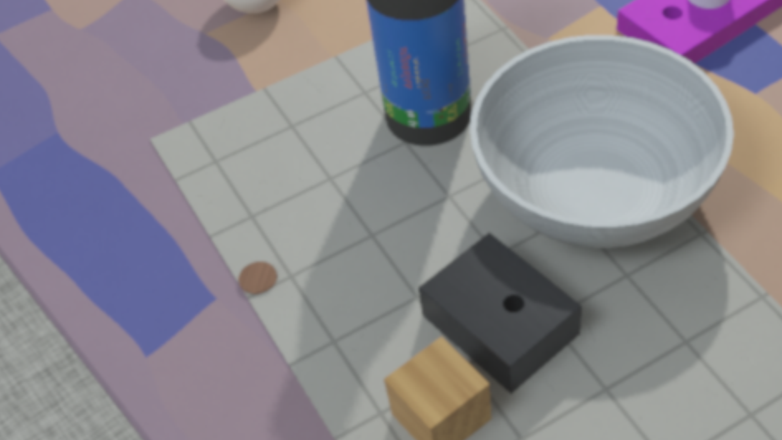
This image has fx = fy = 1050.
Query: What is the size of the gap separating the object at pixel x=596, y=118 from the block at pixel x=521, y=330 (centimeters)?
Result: 1.3
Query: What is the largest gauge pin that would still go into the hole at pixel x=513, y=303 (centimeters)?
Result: 1.0
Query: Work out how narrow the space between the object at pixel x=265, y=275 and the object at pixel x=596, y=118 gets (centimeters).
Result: 11.6
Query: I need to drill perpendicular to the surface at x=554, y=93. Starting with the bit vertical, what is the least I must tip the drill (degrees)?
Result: 58
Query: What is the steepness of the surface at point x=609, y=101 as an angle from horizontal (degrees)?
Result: 49
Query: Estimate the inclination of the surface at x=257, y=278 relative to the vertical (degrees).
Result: 90
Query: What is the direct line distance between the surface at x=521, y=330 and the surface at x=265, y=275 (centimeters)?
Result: 14.1
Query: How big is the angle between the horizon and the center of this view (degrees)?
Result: 50
